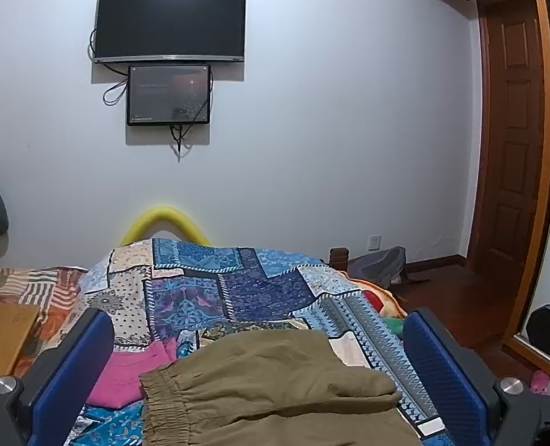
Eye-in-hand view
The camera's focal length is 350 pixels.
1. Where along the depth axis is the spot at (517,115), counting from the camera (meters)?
1.817m
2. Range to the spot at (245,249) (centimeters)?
106.2cm
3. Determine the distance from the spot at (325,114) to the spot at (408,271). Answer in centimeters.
124.3cm
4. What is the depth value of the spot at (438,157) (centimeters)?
217.7cm
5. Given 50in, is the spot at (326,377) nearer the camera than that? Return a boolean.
true
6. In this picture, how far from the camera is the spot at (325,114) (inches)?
72.4in
